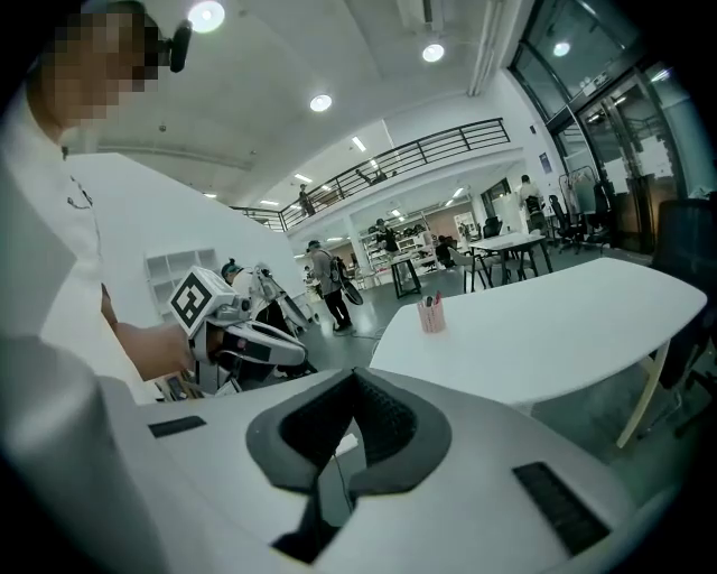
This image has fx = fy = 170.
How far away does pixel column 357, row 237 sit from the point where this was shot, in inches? 193.9
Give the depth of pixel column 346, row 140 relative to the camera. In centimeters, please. 455.5
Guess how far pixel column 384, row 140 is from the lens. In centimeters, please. 460.4
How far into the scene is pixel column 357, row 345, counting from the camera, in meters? 2.146
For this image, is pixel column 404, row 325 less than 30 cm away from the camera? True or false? false
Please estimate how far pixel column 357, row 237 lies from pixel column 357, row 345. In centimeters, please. 354.9
